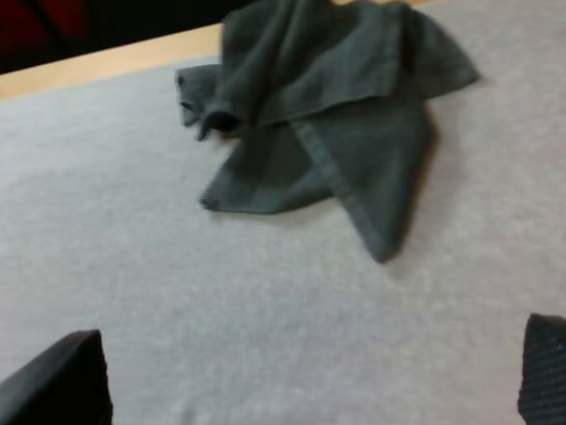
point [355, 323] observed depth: 16.6 inches
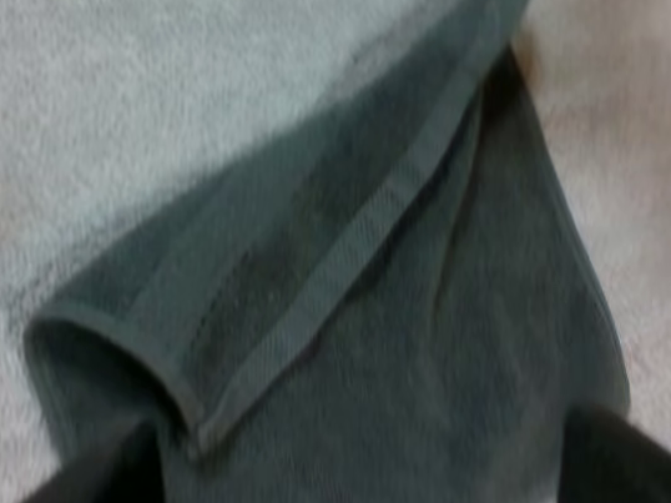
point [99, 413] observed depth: 10.4 inches
